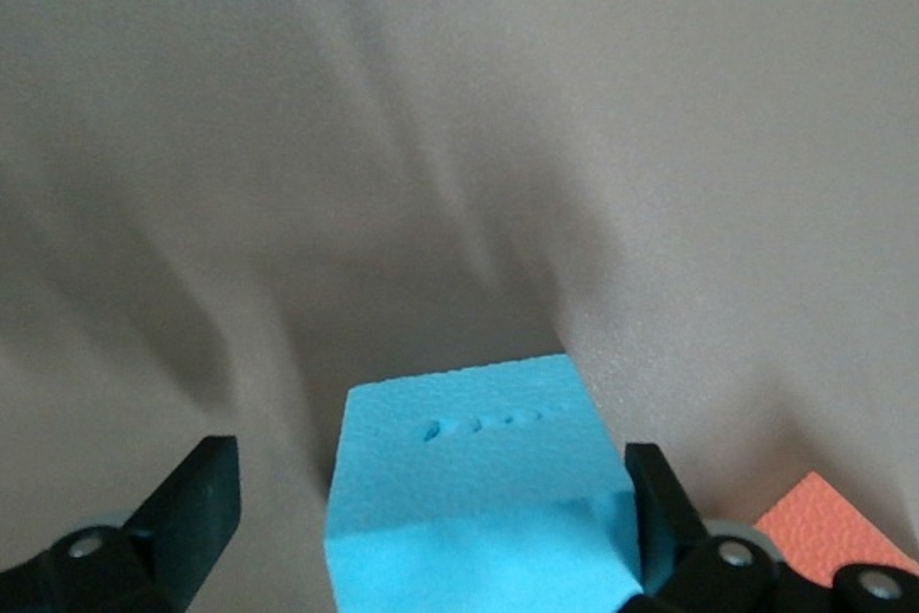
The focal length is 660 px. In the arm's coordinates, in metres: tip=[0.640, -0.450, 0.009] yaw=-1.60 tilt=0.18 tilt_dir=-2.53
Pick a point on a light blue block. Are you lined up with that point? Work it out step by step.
Light blue block: at (480, 499)
Where the gripper would land: (432, 475)
Gap right in the image: about 0.008 m
Gap up in the image: about 0.019 m, after correcting for the viewing angle (in raw pixels, the point is below the landing spot)
Image right, in the arm's axes = (cos(yaw), sin(yaw)) = (cos(-1.60), sin(-1.60)) = (-0.029, -1.000)
Image up, in the arm's axes = (-sin(yaw), cos(yaw)) = (1.000, -0.029)
Move = gap right * image right + gap up * image up = 0.008 * (-0.029, -1.000) + 0.019 * (1.000, -0.029) = (0.019, -0.009) m
New position = tip + move = (0.640, -0.450) + (0.019, -0.009) = (0.659, -0.459) m
Length of the move = sqrt(0.019^2 + (-0.009)^2) = 0.021 m
Lined up (within 0.02 m)? 0.021 >= 0.02, so no
